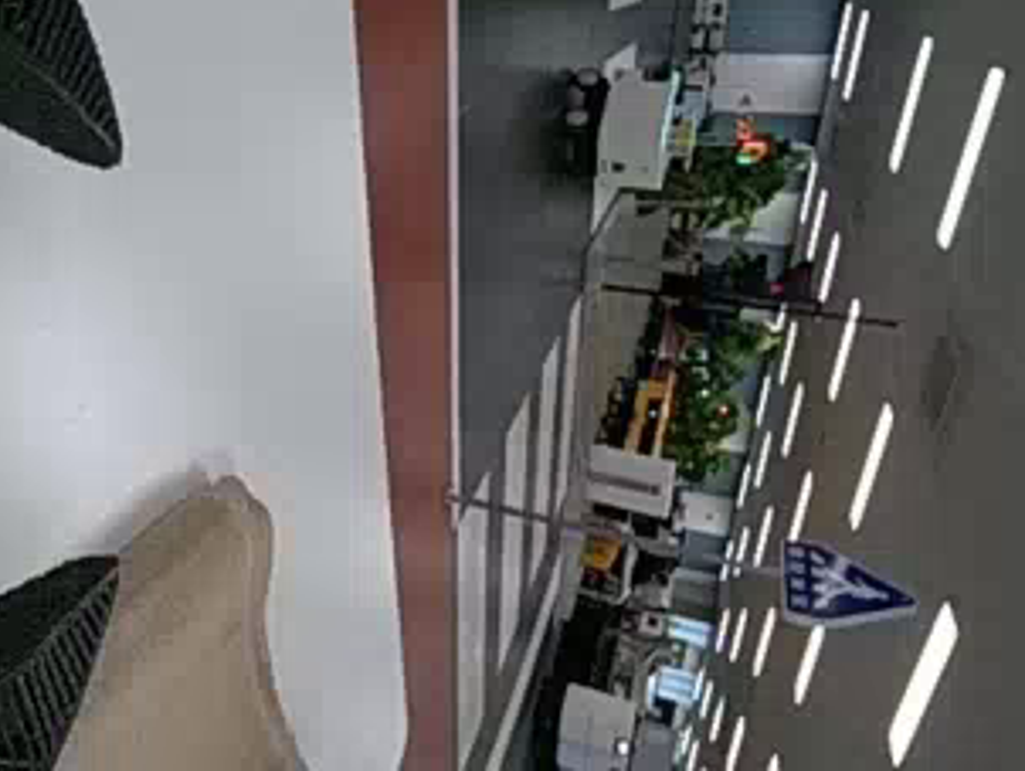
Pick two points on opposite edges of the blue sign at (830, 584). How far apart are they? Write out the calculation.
Actual size ≈ 41.4 cm
Endpoints: (785, 584), (890, 584)
Apparent size = 890 − 785 = 105 px
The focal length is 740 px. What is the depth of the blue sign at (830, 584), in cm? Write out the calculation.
Distance from the camera = focal length × actual size ÷ apparent size = 740 × 41.4 ÷ 105 = 291.8 cm
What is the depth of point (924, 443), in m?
5.151
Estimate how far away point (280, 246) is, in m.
0.422
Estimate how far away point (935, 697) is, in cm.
423.4
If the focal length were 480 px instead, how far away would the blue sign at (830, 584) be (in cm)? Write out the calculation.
Distance from the camera = focal length × actual size ÷ apparent size = 480 × 41.4 ÷ 105 = 189.3 cm
